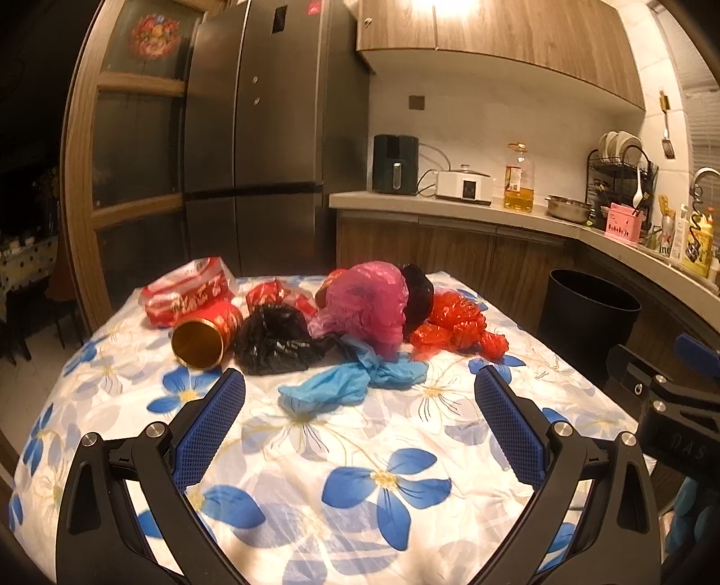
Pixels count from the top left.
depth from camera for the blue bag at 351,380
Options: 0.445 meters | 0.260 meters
0.260 meters
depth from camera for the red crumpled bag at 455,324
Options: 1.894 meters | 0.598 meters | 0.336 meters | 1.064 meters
0.336 meters
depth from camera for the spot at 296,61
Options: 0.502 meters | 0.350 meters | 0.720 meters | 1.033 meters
0.720 meters
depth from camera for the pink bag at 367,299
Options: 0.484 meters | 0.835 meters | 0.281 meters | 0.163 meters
0.281 meters
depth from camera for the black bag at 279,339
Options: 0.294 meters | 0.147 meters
0.294 meters
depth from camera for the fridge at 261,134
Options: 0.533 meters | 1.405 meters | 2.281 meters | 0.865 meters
0.865 meters
